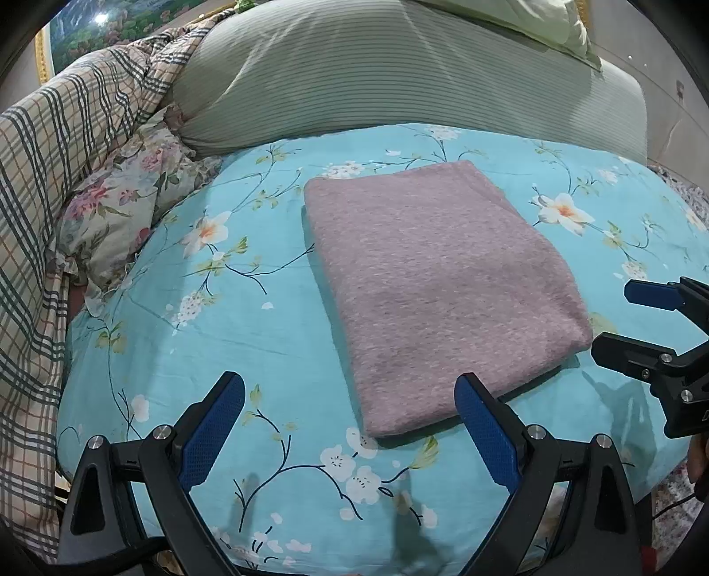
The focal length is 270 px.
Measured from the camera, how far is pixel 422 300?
0.670 ft

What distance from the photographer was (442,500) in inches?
5.41

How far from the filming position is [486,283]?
20.9cm

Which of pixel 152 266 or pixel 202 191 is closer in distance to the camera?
pixel 152 266

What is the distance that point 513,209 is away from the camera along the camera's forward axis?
248 millimetres

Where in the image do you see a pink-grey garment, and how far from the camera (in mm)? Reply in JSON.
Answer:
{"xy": [439, 288], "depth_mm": 208}

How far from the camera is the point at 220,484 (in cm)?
15.8

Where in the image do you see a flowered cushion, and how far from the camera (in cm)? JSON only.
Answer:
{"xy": [129, 200], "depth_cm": 34.9}

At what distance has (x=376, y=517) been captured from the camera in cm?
13.6

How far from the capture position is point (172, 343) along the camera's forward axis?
254 millimetres

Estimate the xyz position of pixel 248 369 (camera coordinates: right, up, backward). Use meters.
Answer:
(-0.090, -0.065, -0.227)

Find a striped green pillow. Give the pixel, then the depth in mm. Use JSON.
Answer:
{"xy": [355, 84], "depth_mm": 417}

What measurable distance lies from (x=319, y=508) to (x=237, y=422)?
97 mm

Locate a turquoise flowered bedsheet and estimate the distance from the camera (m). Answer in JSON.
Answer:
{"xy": [248, 310], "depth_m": 0.271}

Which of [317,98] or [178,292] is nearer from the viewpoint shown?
[178,292]

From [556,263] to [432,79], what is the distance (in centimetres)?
44.3

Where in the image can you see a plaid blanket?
(58, 146)

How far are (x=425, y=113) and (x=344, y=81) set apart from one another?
17.8cm

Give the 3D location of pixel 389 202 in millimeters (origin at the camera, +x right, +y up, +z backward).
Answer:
(44, 103, -282)

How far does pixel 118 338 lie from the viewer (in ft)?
0.874

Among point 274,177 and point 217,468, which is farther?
point 274,177

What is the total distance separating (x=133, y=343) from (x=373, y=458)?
1.002 feet
